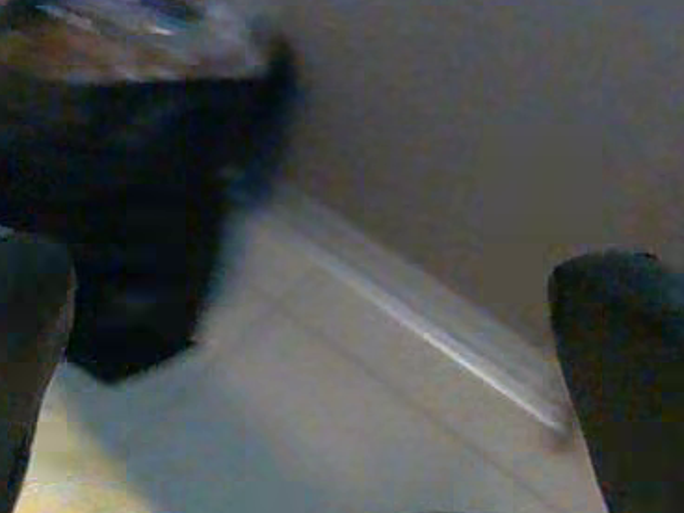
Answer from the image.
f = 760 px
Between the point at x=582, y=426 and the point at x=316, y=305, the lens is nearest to the point at x=582, y=426.
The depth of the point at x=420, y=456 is 0.95 m.
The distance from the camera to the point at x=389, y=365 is 1.02 m.
